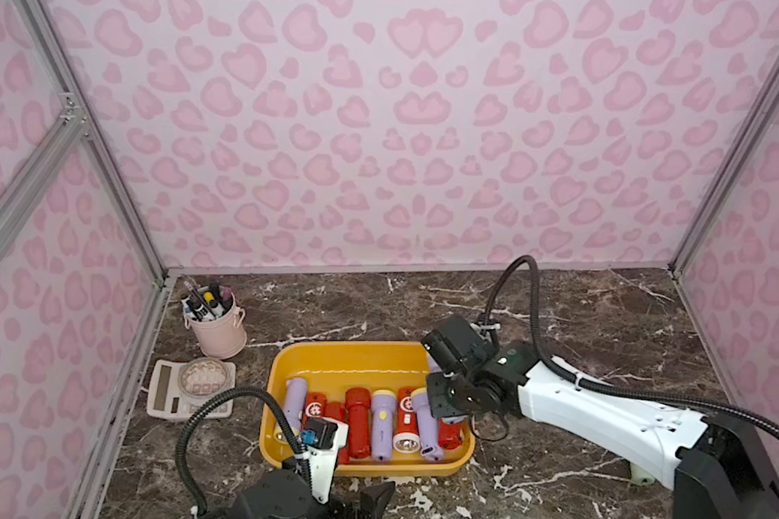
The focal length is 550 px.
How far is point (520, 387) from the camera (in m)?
0.60
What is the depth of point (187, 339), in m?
1.11
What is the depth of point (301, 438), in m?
0.60
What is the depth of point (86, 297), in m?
1.02
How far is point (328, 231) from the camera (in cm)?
119.4
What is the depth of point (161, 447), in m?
0.96
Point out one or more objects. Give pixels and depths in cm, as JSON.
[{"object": "pink pen cup", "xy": [221, 337], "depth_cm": 105.5}]
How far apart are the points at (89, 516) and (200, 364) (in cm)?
30.4
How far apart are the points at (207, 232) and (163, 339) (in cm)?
24.9
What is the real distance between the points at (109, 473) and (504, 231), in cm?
90.1
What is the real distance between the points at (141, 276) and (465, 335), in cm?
84.6
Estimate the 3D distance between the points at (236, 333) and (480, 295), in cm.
51.4
